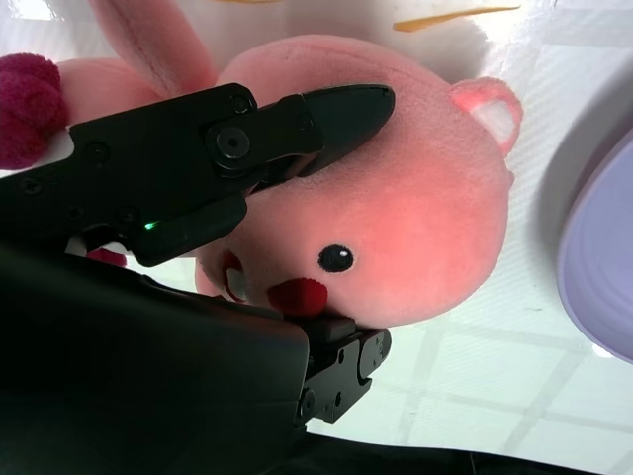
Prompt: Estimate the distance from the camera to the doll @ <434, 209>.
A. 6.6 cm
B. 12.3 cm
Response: B. 12.3 cm

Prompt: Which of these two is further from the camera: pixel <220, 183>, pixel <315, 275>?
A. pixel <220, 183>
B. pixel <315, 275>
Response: B. pixel <315, 275>

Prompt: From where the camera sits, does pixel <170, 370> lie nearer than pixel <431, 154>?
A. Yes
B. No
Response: A. Yes

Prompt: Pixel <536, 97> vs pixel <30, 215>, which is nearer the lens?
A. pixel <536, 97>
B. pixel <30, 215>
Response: B. pixel <30, 215>

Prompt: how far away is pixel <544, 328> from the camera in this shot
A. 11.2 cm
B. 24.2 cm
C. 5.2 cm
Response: B. 24.2 cm

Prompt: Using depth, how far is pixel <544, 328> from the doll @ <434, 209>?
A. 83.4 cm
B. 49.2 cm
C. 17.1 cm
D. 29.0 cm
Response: C. 17.1 cm

